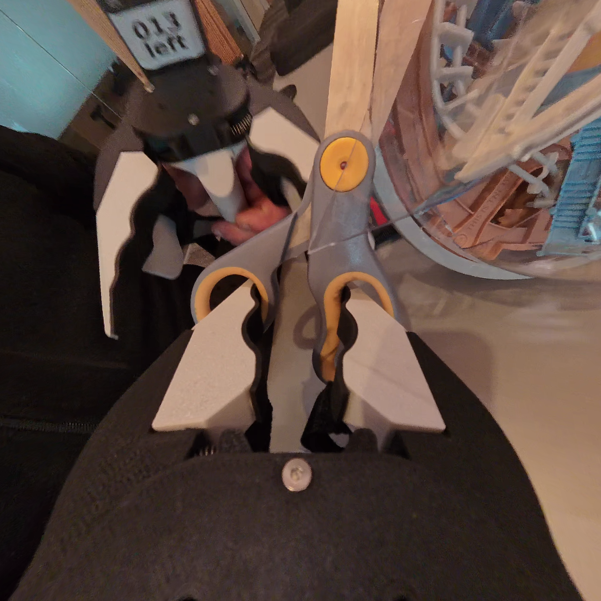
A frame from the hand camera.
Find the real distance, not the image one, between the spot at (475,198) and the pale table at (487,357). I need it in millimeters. roughly 100 millimeters
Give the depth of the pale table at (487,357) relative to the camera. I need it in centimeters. roughly 15.7 centimeters
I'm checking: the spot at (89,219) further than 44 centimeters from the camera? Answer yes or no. no
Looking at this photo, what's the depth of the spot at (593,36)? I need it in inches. roughly 2.6 inches
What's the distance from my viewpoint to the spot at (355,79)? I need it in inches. roughly 3.4 inches
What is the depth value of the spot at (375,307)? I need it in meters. roughly 0.104 meters
